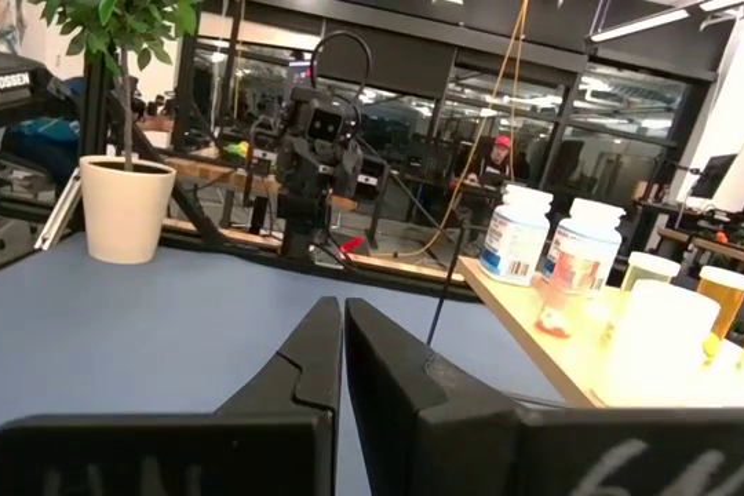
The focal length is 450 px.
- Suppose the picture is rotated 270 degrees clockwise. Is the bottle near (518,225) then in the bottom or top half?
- top
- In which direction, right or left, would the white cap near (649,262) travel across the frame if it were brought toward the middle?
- left
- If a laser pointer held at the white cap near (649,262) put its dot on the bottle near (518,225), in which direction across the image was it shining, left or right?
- left
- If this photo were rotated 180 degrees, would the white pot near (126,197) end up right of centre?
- yes
